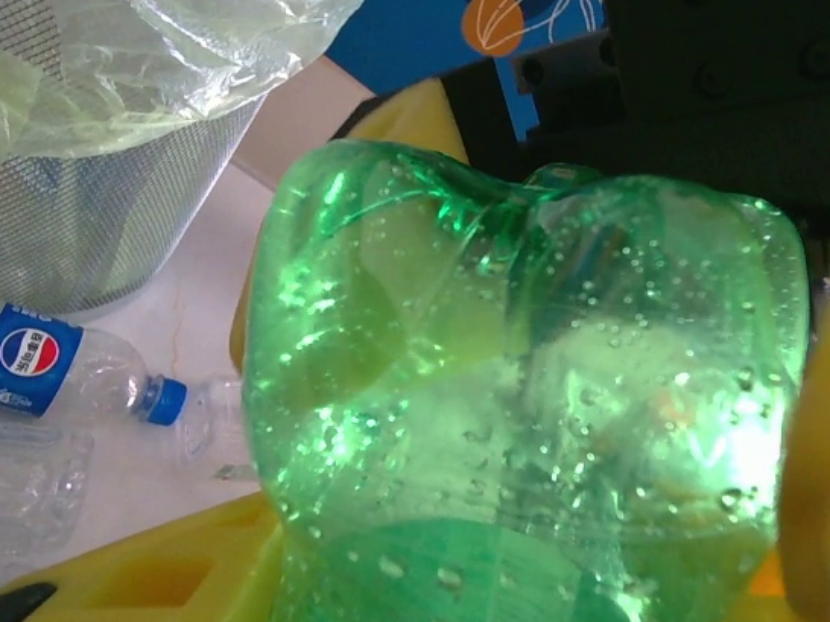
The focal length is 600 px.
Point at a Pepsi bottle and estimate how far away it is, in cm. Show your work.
Position in the image: (66, 371)
Endpoints: (53, 421), (84, 331)
Apparent size = sqrt((84 - 53)^2 + (421 - 331)^2) = 95 px
Real size ≈ 5.3 cm
Distance = focal length * real size / apparent size = 600 * 5.3 / 95 = 33.5 cm
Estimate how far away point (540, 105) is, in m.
0.137
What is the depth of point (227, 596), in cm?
6.2
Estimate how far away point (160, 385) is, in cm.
38.3
